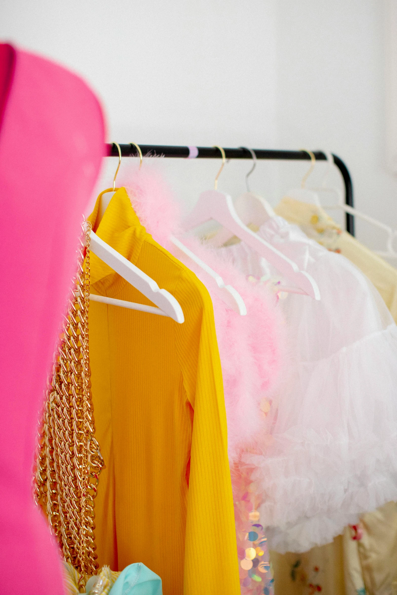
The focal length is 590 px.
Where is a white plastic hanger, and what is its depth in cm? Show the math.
Location: (133, 275)
Endpoints: (115, 143), (175, 321)
Size in pixels = sqrt((175 - 115)^2 + (321 - 143)^2) = 188 px
Real size ≈ 21.8 cm
Depth = focal length * real size / size in pixels = 590 * 21.8 / 188 = 68.4 cm
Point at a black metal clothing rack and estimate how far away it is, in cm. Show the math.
Location: (239, 155)
Endpoints: (106, 145), (351, 181)
Size in pixels = sqrt((351 - 106)^2 + (181 - 145)^2) = 248 px
Real size ≈ 40.6 cm
Depth = focal length * real size / size in pixels = 590 * 40.6 / 248 = 96.6 cm
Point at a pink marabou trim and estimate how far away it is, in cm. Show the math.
Location: (232, 330)
Endpoints: (147, 163), (261, 428)
Size in pixels = sqrt((261 - 147)^2 + (428 - 163)^2) = 288 px
Real size ≈ 38.4 cm
Depth = focal length * real size / size in pixels = 590 * 38.4 / 288 = 78.7 cm
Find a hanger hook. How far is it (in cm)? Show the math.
Location: (118, 166)
Endpoints: (113, 191), (118, 143)
Size in pixels = sqrt((118 - 113)^2 + (191 - 143)^2) = 48 px
Real size ≈ 6.9 cm
Depth = focal length * real size / size in pixels = 590 * 6.9 / 48 = 84.8 cm
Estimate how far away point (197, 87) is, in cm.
121.1
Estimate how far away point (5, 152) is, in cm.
34.4
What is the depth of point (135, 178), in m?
0.81
